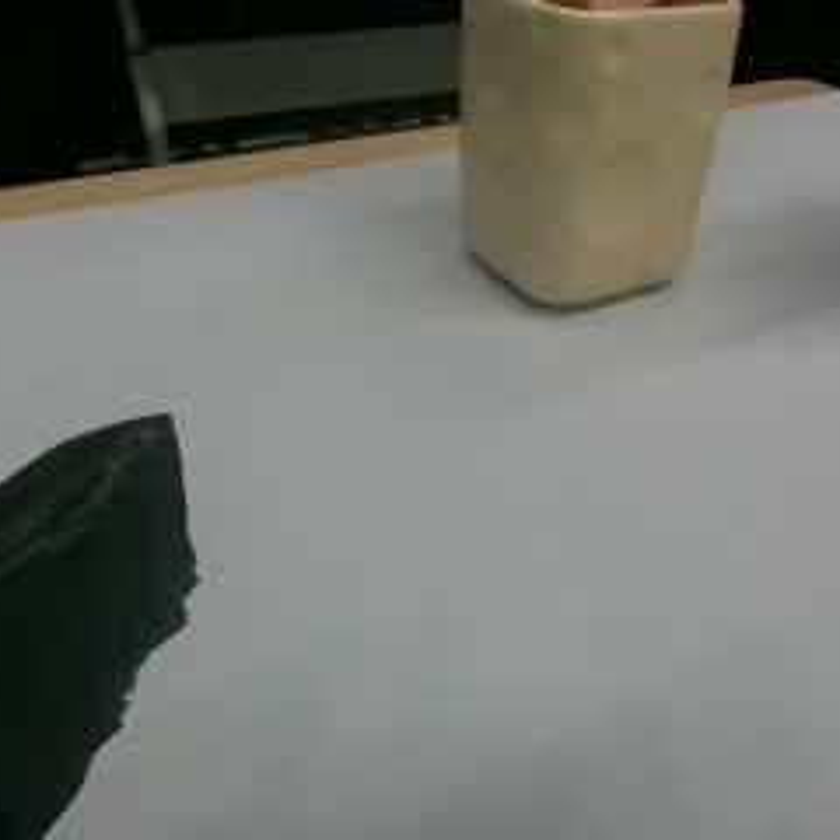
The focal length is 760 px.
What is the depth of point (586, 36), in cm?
24.1
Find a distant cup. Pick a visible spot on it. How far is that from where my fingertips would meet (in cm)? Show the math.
Where the fingertips would meet: at (554, 471), depth ≈ 11.4 cm
Distant cup: at (600, 148), depth ≈ 26.4 cm
Ahead = object depth − fingertip depth = 26.4 − 11.4 = 15.0 cm
Right of the fingertips ≈ 2.9 cm
Down from the fingertips ≈ -10.3 cm
Total distance = √(ahead² + right² + down²) = √(15.0² + 2.9² + (-10.3)²) = 18.4 cm
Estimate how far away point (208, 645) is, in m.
0.183
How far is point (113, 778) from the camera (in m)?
0.157
